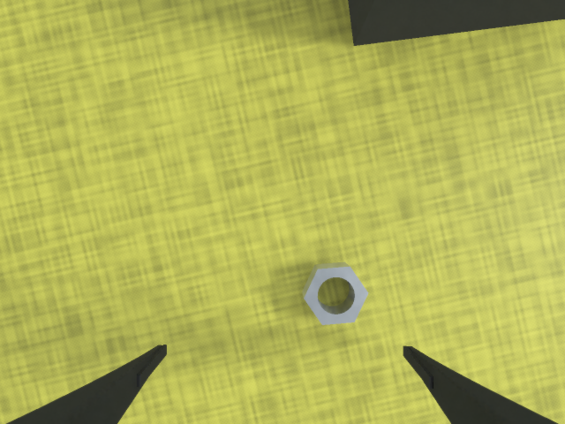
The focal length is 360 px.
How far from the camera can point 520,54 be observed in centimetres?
17.8

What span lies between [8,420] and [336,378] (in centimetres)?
16.3

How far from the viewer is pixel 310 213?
7.03 inches

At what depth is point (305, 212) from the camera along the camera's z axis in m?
0.178

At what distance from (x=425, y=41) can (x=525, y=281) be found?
0.419 ft

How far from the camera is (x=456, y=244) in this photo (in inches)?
7.05

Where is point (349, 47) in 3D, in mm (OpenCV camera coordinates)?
(33, -80, 177)

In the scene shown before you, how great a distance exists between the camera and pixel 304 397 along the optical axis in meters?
0.180

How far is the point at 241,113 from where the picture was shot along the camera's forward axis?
178mm

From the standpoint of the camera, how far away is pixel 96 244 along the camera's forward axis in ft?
0.584

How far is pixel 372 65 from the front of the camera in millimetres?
178

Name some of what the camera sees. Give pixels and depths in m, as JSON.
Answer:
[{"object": "nut", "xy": [345, 307], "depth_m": 0.170}]

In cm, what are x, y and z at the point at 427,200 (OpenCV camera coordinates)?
(7.1, -0.6, 17.9)

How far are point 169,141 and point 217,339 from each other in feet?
0.328

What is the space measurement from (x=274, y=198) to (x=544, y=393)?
165 millimetres
